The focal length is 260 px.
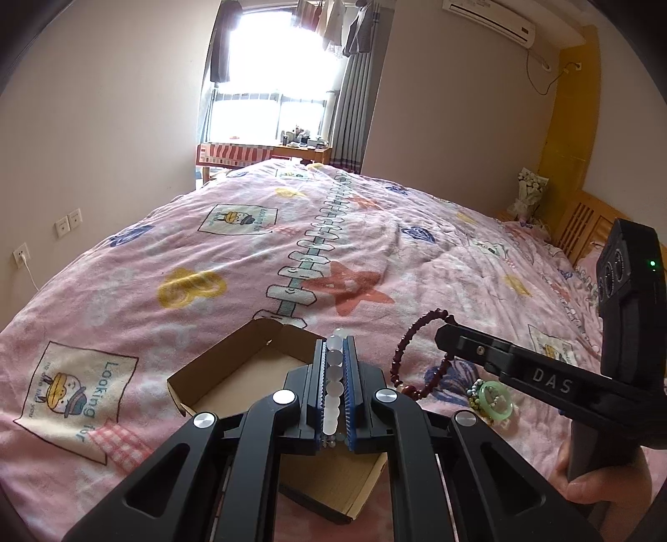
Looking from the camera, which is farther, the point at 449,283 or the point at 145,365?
the point at 449,283

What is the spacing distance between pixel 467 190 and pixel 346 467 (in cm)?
205.5

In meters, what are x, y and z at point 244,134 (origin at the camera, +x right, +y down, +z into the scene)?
(-0.958, -1.682, 2.345)

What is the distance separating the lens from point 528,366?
77mm

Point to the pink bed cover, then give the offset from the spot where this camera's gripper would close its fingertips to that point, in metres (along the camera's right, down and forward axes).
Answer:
(374, 232), offset (0.123, -0.187, 0.577)

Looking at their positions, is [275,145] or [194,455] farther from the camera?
[275,145]

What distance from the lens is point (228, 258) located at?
47.6 cm

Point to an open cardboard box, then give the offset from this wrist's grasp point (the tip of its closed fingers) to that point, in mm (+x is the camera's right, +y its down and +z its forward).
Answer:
(234, 375), offset (-117, 71, 149)

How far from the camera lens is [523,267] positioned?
2.637 feet

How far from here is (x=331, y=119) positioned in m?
2.13

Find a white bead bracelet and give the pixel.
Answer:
[333,375]

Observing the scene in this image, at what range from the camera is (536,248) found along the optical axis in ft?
3.44

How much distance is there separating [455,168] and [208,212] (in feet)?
5.91

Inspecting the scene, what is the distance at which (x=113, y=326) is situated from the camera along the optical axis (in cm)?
28.0

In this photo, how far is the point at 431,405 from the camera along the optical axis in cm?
31.3

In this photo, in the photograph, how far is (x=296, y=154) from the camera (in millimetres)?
1829

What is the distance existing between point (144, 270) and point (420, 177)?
1.91 metres

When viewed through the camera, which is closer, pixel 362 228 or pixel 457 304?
pixel 457 304

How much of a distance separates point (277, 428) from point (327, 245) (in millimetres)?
542

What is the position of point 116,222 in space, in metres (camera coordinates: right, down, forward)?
(-1.288, -0.384, 1.097)

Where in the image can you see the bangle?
(495,398)
